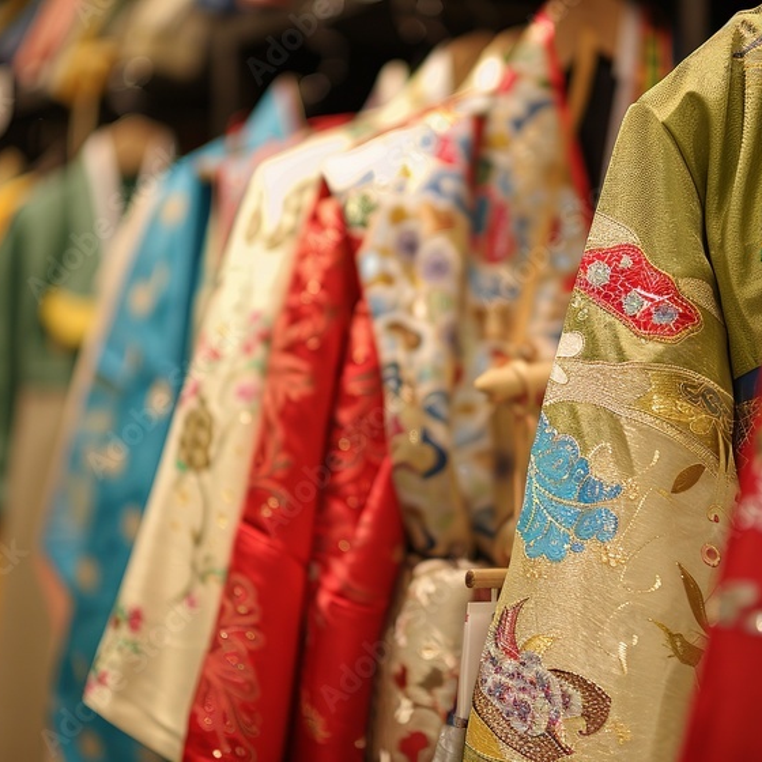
The length of the gold patterned sleeve located at (640, 434) is what?
55.0 cm.
